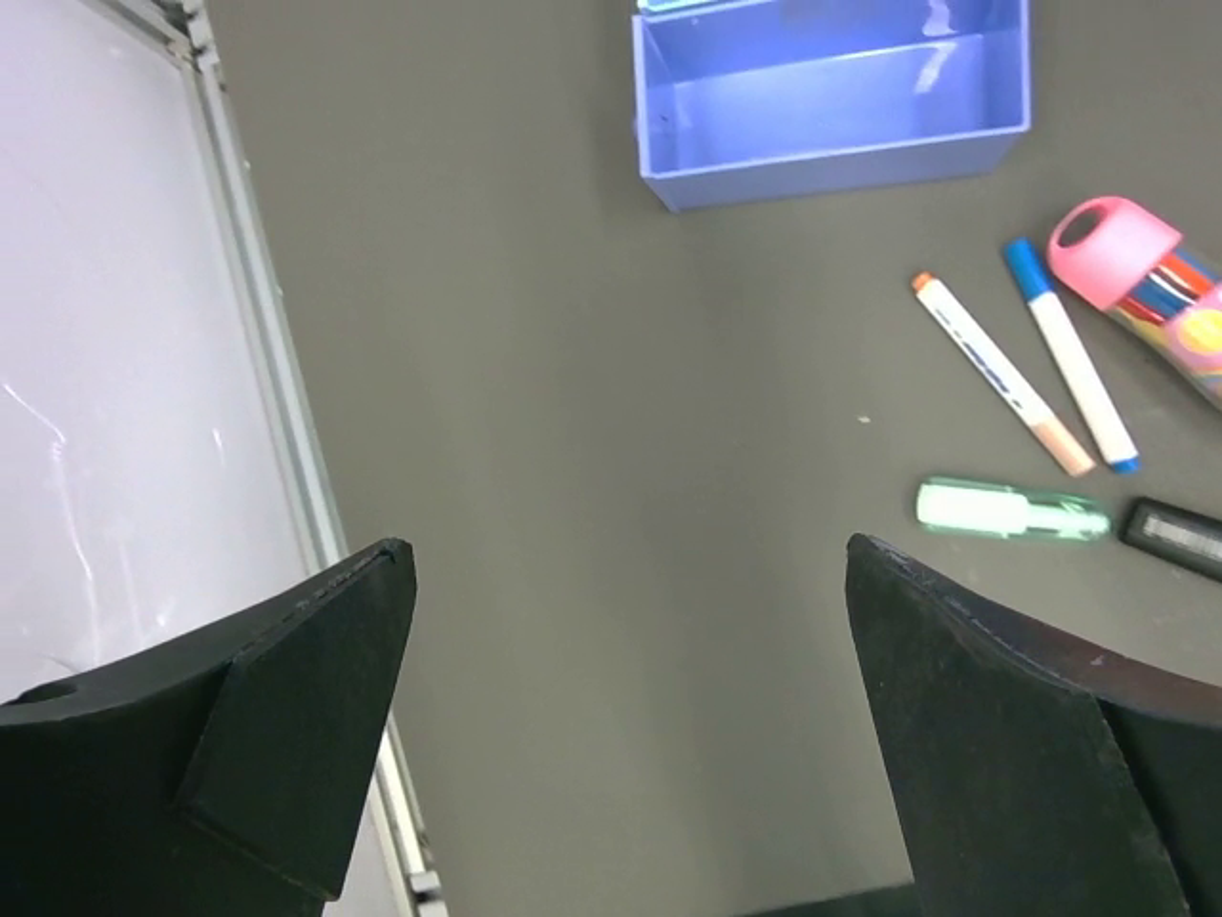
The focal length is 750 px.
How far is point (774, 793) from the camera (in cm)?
39.1
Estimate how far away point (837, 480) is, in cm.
39.0
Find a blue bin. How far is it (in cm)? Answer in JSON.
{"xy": [766, 96], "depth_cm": 40.0}
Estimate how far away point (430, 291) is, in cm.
46.3
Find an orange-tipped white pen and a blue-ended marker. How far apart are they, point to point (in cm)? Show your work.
Orange-tipped white pen: at (936, 295), depth ≈ 37.3 cm
Blue-ended marker: at (1028, 272), depth ≈ 36.0 cm
Gap across the image ≈ 4.0 cm
Depth gap = 37.3 - 36.0 = 1.3 cm
Straight-line distance = sqrt(gap across the image^2 + depth gap^2) = sqrt(4.0^2 + 1.3^2) = 4.2 cm
